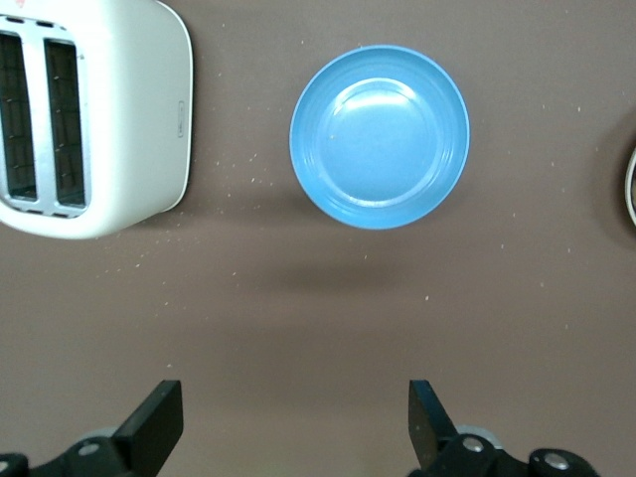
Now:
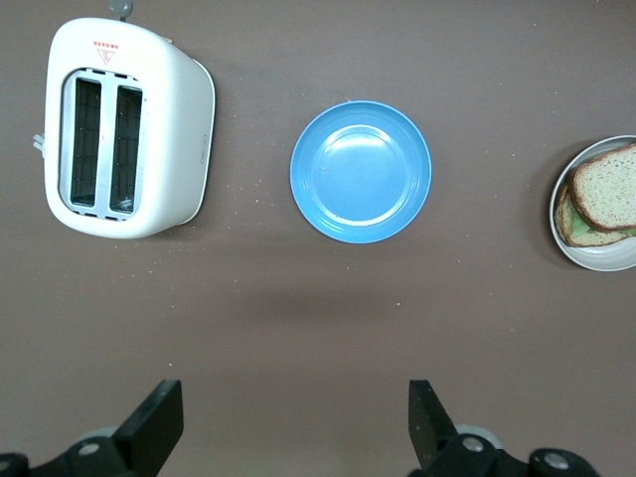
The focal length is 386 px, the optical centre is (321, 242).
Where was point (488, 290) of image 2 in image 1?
[538, 280]
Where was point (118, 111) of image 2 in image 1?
[52, 74]
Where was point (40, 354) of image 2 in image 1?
[31, 354]
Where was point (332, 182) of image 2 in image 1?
[343, 153]
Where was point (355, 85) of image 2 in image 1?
[369, 26]
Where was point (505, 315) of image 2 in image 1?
[559, 309]
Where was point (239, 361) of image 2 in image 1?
[245, 361]
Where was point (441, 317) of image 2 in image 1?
[479, 312]
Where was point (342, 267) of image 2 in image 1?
[358, 256]
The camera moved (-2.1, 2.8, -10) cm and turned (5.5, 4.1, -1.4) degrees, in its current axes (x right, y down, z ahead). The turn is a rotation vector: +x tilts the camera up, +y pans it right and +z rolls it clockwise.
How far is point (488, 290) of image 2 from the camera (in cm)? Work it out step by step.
Match in image 1: (538, 280)
Lens distortion: small
With the camera's turn undone = (538, 280) rotated by (-5.5, -4.1, 1.4) degrees = (504, 321)
Shift in y = 321 - 290 = 31 px
Pixels from centre = 321 - 242 = 79 px
Depth = (focal length * move down - pixels from centre * move ahead) / shift = (386 * 2.8 - 79 * (-10)) / 31 = (1080.8 - (-790)) / 31 = 1870.8 / 31 = 60.3 cm
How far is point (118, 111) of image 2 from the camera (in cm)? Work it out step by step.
Match in image 1: (52, 74)
Lens distortion: small
With the camera's turn undone = (52, 74) rotated by (-5.5, -4.1, 1.4) degrees = (24, 102)
Shift in x = 24 - 118 = -94 px
Pixels from centre = 24 - 321 = -297 px
Depth = (focal length * move right - pixels from centre * move ahead) / shift = (386 * (-2.1) - (-297) * (-10)) / (-94) = (-810.6 - 2970) / (-94) = -3780.6 / (-94) = 40.2 cm
